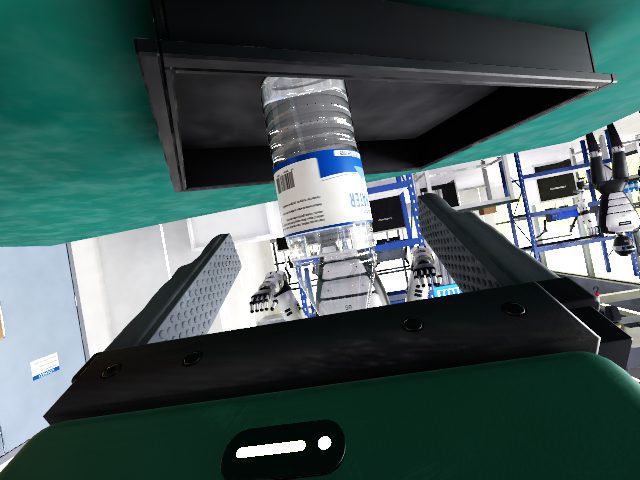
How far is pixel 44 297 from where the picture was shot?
284.2 centimetres

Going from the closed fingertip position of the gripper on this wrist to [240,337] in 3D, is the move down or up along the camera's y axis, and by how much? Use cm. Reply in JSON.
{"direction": "down", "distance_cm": 2.8}

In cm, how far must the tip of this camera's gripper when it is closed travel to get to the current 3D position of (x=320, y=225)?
1.2

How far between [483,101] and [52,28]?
13.88 inches

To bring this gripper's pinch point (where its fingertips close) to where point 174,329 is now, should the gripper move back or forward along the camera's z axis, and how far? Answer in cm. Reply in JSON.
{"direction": "back", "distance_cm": 6.9}

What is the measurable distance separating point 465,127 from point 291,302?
1.32m

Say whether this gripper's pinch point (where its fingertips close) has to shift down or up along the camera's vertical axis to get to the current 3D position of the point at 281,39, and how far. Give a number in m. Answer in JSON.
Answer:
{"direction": "up", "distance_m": 0.090}

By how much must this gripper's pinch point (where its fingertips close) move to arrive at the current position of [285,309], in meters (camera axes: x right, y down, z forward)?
(-0.175, 0.350, 1.364)

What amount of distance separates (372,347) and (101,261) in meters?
4.31

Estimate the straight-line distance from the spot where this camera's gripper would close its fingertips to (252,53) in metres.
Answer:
0.10

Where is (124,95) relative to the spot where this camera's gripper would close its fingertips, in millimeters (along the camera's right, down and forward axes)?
(-138, -96, 29)

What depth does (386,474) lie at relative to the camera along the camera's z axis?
41 mm

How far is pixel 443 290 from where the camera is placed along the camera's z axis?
524.6 centimetres

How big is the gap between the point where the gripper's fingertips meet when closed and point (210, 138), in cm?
18.6

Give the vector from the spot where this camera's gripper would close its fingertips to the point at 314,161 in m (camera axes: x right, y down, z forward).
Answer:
(-0.006, -0.046, 0.012)

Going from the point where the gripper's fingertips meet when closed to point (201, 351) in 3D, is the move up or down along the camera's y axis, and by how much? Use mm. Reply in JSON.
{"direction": "down", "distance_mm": 30}

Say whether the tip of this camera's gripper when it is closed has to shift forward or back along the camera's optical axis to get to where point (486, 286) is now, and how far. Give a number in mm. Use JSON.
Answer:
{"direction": "back", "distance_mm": 85}

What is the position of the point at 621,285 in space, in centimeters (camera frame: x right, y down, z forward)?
(718.3, 108.4, 741.0)

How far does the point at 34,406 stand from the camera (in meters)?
2.59

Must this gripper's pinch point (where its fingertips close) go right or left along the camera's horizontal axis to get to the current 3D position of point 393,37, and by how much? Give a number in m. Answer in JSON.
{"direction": "right", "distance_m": 0.037}
